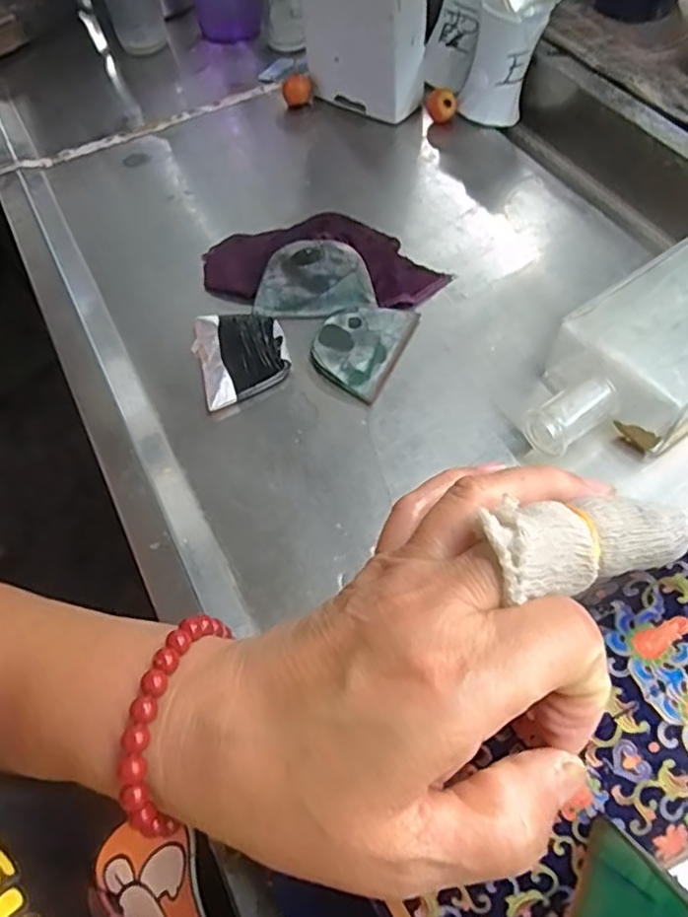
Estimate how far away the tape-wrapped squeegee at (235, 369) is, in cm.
44.9
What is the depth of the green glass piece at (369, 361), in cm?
44.7
